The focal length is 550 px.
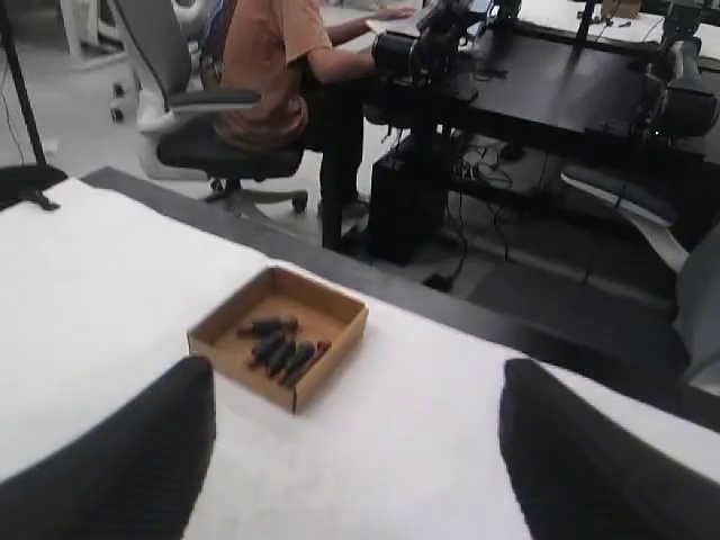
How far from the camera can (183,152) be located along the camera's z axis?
5.721 feet

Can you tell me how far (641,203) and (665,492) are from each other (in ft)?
4.254

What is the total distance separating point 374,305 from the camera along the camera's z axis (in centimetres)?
74.8

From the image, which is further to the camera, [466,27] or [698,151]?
[466,27]

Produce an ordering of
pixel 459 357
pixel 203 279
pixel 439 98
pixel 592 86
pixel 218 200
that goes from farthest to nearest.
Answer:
1. pixel 218 200
2. pixel 592 86
3. pixel 439 98
4. pixel 203 279
5. pixel 459 357

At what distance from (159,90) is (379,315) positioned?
1.175m

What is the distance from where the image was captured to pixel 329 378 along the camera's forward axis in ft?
2.084

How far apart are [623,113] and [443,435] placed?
3.846 feet

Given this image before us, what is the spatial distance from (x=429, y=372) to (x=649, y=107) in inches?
35.25

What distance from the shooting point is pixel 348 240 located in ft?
6.543

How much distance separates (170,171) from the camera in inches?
69.63

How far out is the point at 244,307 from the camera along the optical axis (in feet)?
2.295

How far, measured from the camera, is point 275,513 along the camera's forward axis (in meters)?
0.501

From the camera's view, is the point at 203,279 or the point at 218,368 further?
the point at 203,279

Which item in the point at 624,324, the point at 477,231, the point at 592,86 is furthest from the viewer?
the point at 477,231

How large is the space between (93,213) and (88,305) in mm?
227

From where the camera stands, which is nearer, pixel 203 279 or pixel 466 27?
pixel 203 279

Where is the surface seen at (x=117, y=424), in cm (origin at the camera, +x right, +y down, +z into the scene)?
(-3.8, 2.8, 8.8)

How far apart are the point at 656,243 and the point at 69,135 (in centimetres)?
259.0

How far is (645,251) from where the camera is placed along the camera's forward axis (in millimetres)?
2212

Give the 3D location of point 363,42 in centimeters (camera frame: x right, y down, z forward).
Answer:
(1.2, -65.8, 179.2)

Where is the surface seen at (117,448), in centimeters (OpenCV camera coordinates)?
(-3.5, 2.9, 8.1)

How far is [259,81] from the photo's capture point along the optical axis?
5.341 feet
